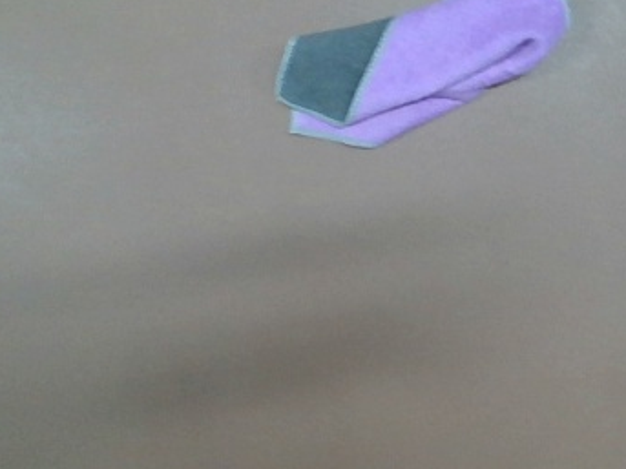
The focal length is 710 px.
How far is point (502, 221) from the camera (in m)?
0.60
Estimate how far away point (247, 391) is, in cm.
64.4
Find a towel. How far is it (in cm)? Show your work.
Location: (364, 84)
Edge pixels: (292, 109), (566, 4)
Size in the image = √((566 - 292)² + (109 - 4)²) = 293 px
Actual size ≈ 23.7 cm
Depth = focal length × actual size / size in the image = 710 × 23.7 / 293 = 57.4 cm
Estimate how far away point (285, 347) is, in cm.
63.4
